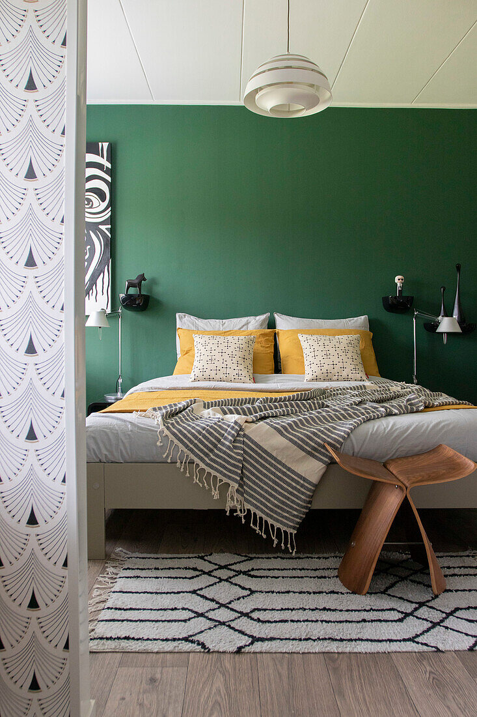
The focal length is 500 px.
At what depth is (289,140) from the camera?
427 centimetres

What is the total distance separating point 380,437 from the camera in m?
2.20

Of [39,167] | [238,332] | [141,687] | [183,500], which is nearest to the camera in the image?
[39,167]

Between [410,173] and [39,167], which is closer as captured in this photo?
[39,167]

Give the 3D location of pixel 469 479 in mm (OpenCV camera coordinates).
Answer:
(1005, 525, 2188)

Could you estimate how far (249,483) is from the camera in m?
2.12

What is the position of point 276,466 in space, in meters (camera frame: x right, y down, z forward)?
(0.16, 0.46, 2.13)

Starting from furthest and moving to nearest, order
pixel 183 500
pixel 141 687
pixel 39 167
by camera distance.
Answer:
pixel 183 500 > pixel 141 687 > pixel 39 167

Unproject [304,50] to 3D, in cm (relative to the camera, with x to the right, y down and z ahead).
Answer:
(45, -207, 338)

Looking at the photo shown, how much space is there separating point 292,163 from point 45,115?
345 cm

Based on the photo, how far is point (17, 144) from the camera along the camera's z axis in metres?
1.14

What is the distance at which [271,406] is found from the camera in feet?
8.14

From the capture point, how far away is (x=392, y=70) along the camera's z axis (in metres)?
3.68

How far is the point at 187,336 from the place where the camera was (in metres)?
3.92

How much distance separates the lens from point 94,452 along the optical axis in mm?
2168

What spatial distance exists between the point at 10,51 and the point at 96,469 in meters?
1.55

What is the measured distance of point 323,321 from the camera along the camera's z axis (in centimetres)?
411

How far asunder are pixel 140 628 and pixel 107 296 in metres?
3.07

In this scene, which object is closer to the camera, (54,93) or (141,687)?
(54,93)

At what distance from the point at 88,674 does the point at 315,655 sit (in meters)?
0.68

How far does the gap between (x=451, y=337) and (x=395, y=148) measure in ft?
5.52

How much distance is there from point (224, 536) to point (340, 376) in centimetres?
155
